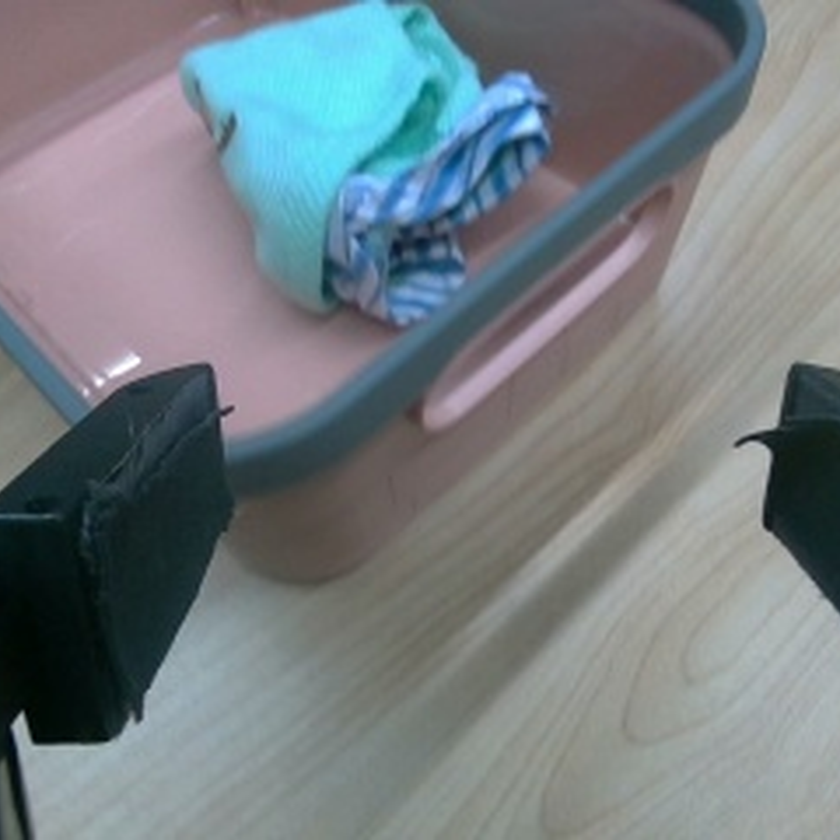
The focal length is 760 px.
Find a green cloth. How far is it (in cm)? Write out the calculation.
Location: (348, 85)
Edge pixels: (232, 192), (476, 87)
Size in the image = √((476 − 232)² + (192 − 87)²) = 266 px
True size ≈ 8.3 cm
Depth = focal length × true size ÷ size in the image = 760 × 8.3 ÷ 266 = 23.7 cm
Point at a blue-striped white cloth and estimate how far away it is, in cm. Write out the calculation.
Location: (397, 218)
Edge pixels: (358, 301), (508, 73)
Size in the image = √((508 − 358)² + (301 − 73)²) = 273 px
True size ≈ 7.8 cm
Depth = focal length × true size ÷ size in the image = 760 × 7.8 ÷ 273 = 21.7 cm
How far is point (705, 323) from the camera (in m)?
0.249
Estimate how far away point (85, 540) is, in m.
0.069
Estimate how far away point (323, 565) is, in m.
0.201
